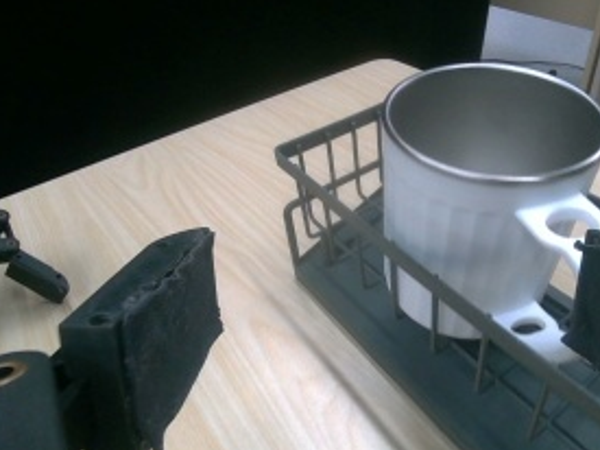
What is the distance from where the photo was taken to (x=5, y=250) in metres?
0.33

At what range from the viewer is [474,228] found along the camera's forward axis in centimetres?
16.6

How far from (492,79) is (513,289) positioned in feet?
0.32

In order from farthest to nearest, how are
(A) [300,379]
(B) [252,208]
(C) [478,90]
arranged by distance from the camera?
(B) [252,208], (A) [300,379], (C) [478,90]

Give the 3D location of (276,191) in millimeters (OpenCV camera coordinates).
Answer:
(-20, -30, 420)

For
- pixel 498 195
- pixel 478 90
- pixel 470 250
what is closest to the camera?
pixel 498 195

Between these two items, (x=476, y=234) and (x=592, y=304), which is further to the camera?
(x=476, y=234)

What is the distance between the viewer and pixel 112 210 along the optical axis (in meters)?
0.43

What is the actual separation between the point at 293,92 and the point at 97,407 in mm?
536

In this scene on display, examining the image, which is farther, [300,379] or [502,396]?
[300,379]

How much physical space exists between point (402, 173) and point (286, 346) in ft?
0.52

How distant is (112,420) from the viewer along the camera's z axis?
0.07 meters

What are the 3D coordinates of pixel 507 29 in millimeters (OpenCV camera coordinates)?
(1122, -1060, 2447)

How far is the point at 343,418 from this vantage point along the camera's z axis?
0.25 m

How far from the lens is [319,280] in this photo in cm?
31.0

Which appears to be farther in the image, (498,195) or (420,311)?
(420,311)

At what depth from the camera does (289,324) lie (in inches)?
12.00

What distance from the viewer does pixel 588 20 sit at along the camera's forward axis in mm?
1455

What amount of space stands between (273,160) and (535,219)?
33.0cm

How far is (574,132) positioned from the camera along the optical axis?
18.7 cm

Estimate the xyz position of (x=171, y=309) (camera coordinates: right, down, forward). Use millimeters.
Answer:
(-20, 13, 78)

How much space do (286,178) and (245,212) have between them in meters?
0.06

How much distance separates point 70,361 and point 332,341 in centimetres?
23.4
